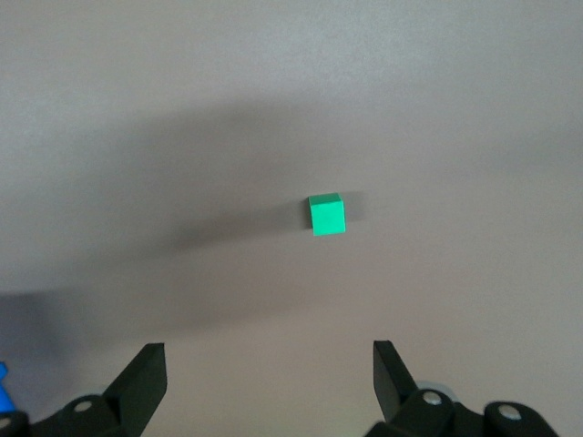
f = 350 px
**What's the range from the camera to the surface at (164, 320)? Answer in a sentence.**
The image puts the surface at (164, 320) at a depth of 466 millimetres.

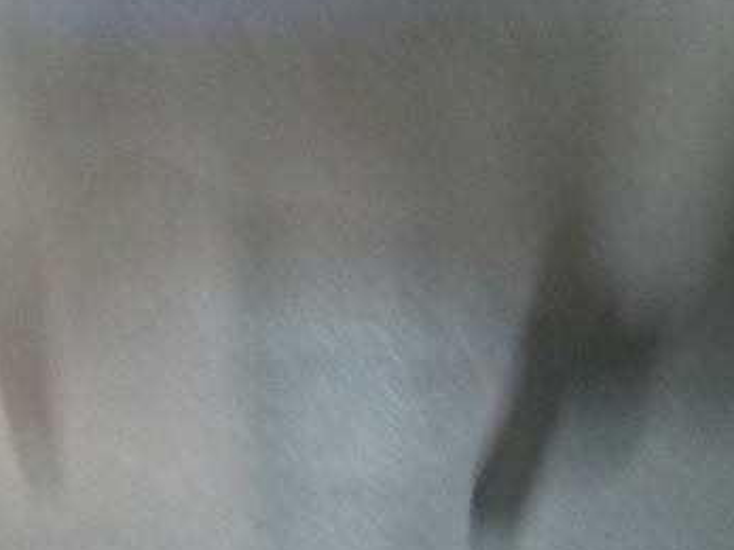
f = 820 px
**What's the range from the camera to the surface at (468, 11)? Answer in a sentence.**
The image puts the surface at (468, 11) at a depth of 125 millimetres.

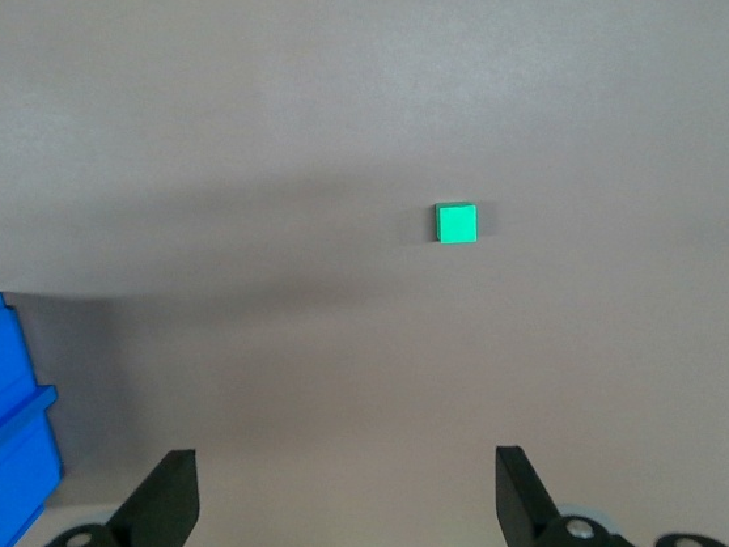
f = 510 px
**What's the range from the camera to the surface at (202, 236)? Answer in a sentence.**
The image puts the surface at (202, 236) at a depth of 538 millimetres.

